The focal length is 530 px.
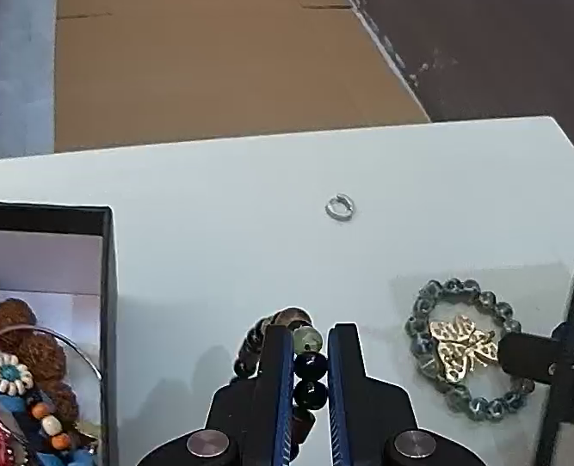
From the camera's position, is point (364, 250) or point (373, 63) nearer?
point (364, 250)

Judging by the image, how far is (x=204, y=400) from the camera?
0.190 meters

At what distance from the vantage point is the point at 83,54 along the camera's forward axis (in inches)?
35.53

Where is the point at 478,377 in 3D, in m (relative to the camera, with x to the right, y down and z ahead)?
(0.084, 0.064, 0.217)

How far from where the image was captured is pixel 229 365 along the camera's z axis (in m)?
0.200

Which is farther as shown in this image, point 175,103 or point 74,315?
point 175,103

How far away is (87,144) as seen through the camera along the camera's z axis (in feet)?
2.611

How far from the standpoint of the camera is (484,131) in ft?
1.015

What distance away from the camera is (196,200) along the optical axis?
239mm

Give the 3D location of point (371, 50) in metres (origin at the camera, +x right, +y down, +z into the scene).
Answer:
(0.181, -0.393, 1.084)

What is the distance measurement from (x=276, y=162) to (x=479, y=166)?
0.120 meters

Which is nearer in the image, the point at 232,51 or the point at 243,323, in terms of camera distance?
the point at 243,323

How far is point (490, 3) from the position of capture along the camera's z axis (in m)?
0.786

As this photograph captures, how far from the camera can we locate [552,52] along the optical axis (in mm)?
689

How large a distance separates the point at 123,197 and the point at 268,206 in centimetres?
6.7

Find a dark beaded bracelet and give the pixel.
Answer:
(309,376)

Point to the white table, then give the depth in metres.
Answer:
(217, 224), 0.234 metres

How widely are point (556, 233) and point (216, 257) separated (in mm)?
190
